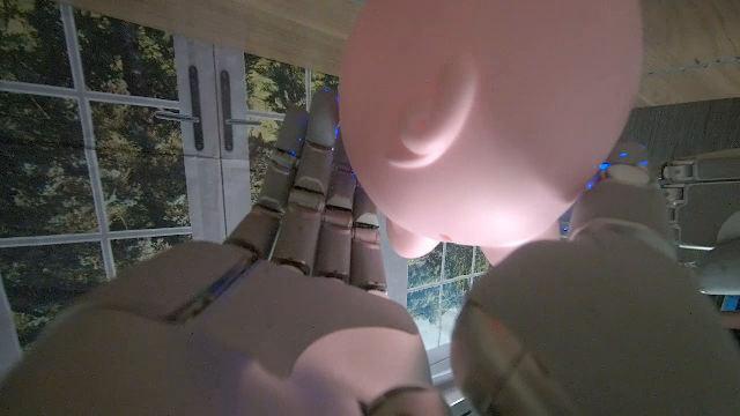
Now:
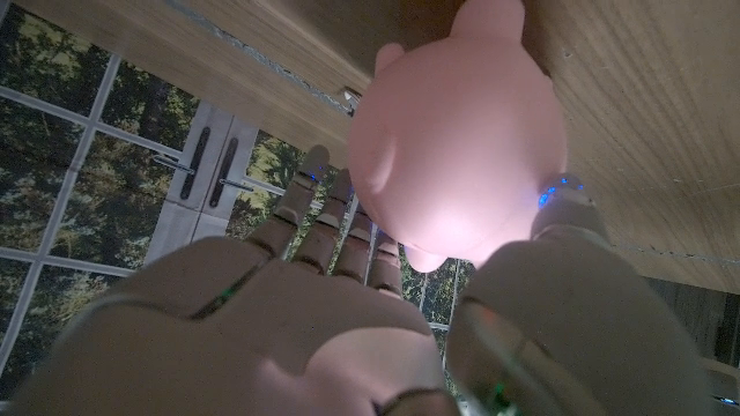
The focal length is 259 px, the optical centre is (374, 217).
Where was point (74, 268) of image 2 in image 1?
[136, 237]
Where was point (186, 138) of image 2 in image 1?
[177, 84]
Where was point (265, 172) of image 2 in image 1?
[266, 101]
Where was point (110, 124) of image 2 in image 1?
[98, 90]
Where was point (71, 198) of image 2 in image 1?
[101, 176]
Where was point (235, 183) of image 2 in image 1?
[241, 120]
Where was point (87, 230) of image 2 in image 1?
[130, 202]
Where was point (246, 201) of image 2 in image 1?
[259, 136]
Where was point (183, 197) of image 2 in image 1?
[198, 147]
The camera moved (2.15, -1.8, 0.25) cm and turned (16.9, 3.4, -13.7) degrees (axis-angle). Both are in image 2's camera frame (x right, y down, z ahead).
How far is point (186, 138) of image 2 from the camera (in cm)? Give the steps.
Same point in image 1: (177, 84)
Lens distortion: small, but non-square pixels can throw off triangulation
Depth by eye ≈ 45.0 cm
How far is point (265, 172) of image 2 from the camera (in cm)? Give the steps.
Same point in image 1: (266, 101)
Lens distortion: small, but non-square pixels can throw off triangulation
Depth by eye ≈ 51.6 cm
